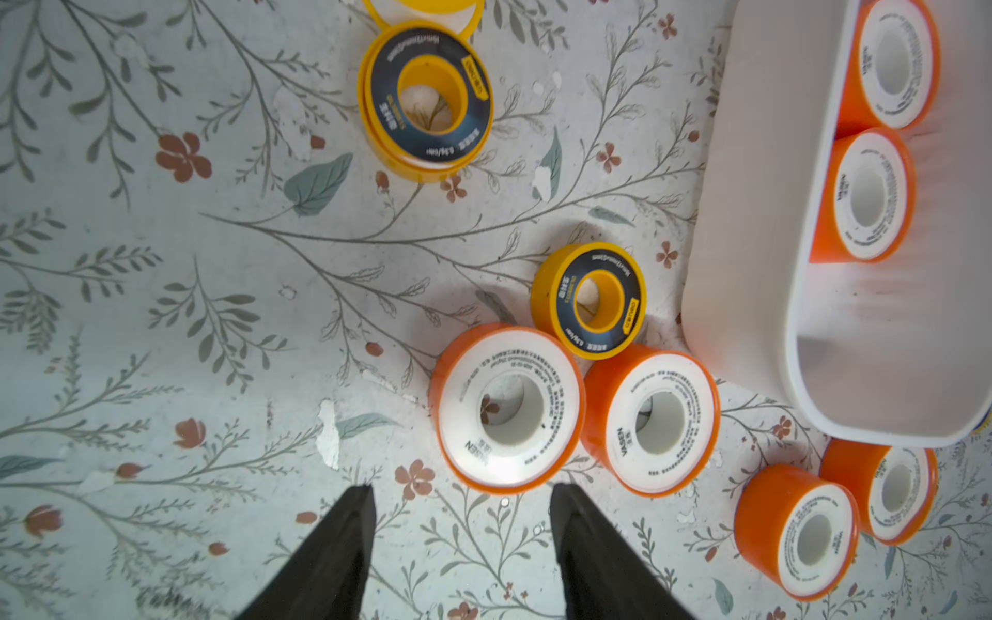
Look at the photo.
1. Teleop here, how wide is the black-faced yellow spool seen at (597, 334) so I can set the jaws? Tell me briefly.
Somewhere near 0.059 m.
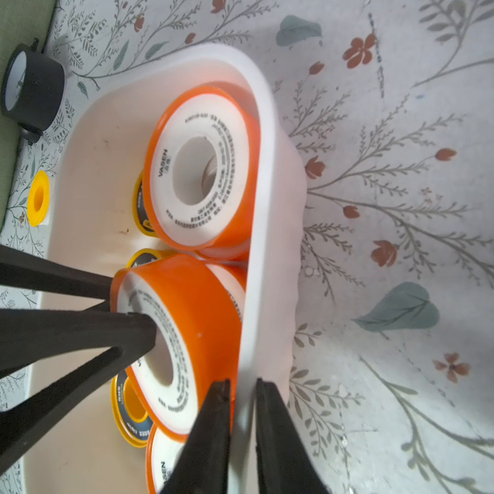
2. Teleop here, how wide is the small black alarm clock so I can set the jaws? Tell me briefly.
Somewhere near 0.092 m.
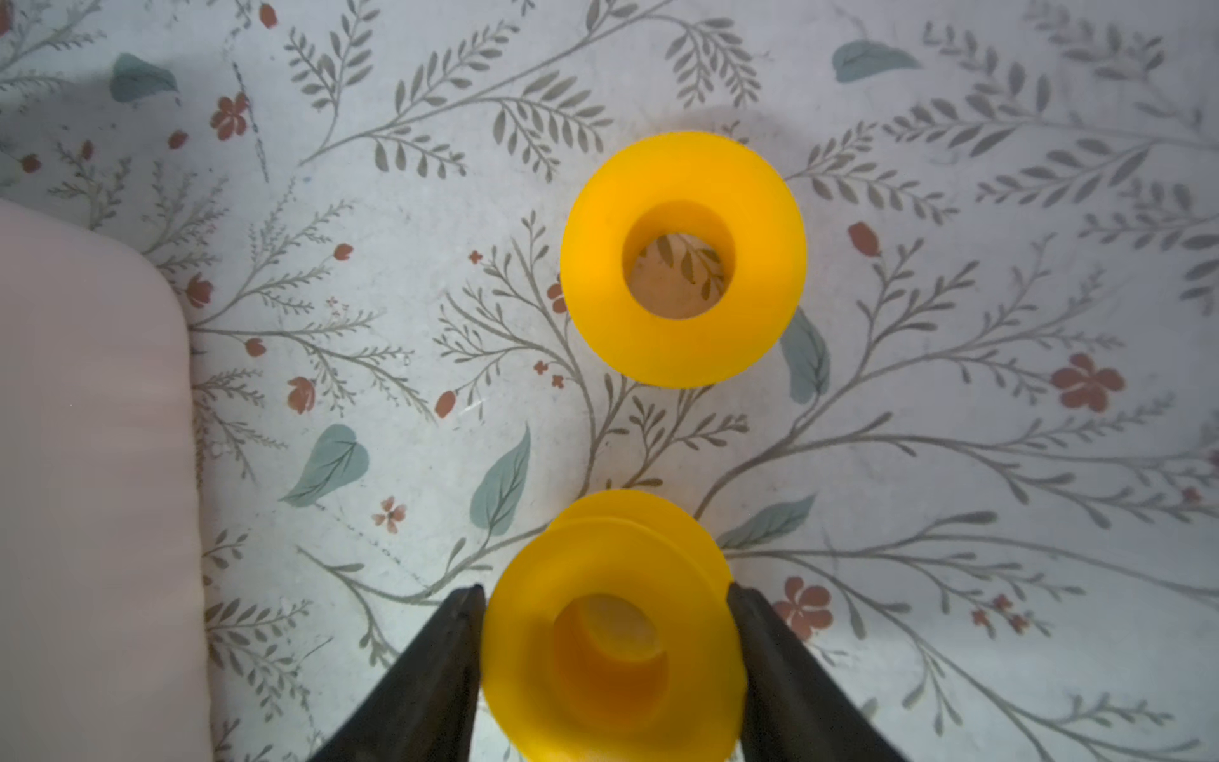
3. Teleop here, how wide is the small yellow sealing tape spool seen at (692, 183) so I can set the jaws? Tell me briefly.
Somewhere near 0.058 m.
